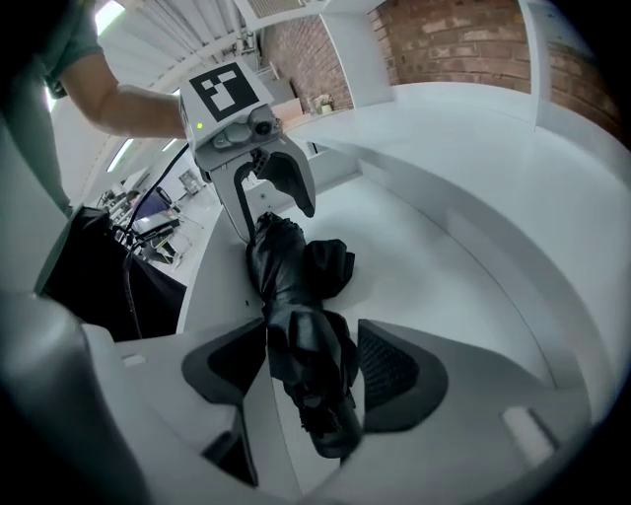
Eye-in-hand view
The image puts pixel (x=317, y=164) at a depth of 31.7 cm.
Checking pixel (x=206, y=320) against pixel (x=424, y=260), the farther from the camera turns out to be pixel (x=424, y=260).
distance from pixel (x=317, y=164) to pixel (x=365, y=193) is roughly 12.9 cm
Comparing how far pixel (x=298, y=199) and pixel (x=365, y=193) are from the camera, the farther is pixel (x=365, y=193).
Pixel (x=289, y=226) is at a depth of 18.0 cm.
The camera is separated from pixel (x=206, y=281) by 13.0 cm.
The direct distance between pixel (x=424, y=260) and pixel (x=206, y=281) works out to 24.4 cm.
